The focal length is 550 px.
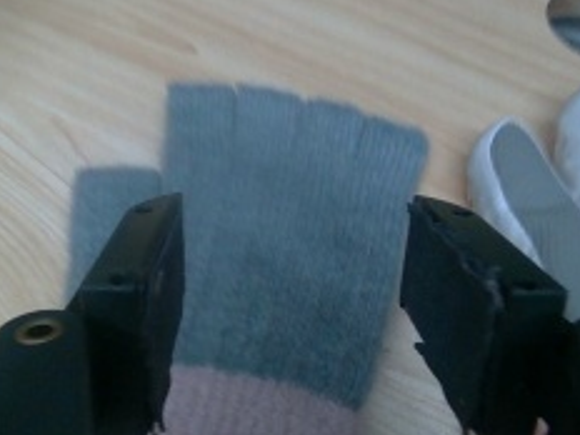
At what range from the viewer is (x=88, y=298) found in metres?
0.068

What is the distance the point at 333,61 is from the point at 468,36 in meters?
0.059

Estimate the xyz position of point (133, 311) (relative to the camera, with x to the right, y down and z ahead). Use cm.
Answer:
(-2.0, 1.2, 6.9)

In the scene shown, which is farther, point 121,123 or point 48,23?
point 48,23

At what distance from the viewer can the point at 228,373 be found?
0.143 m

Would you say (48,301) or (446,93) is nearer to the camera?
(48,301)

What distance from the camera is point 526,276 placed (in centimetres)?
7.6

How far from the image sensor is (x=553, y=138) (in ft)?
0.681

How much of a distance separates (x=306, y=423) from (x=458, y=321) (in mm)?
70

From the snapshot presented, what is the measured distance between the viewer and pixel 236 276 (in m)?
0.159

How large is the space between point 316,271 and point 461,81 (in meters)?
0.108

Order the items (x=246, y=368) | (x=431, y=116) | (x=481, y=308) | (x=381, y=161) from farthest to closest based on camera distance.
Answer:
(x=431, y=116), (x=381, y=161), (x=246, y=368), (x=481, y=308)

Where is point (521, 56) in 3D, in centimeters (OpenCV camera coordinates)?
(9.3, -6.5, 22.8)

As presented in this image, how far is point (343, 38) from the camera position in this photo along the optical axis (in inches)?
8.95

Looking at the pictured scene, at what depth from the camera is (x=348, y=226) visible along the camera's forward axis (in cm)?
17.1

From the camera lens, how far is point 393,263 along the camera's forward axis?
0.167 m

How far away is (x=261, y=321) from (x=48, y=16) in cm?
16.6

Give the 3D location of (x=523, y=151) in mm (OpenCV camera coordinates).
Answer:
(73, -21, 177)

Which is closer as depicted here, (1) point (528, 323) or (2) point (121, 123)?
(1) point (528, 323)

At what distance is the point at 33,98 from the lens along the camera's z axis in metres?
0.201

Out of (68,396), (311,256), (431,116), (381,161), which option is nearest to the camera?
(68,396)

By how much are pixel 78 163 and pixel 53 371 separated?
0.469 ft

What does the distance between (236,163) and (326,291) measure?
2.08 inches
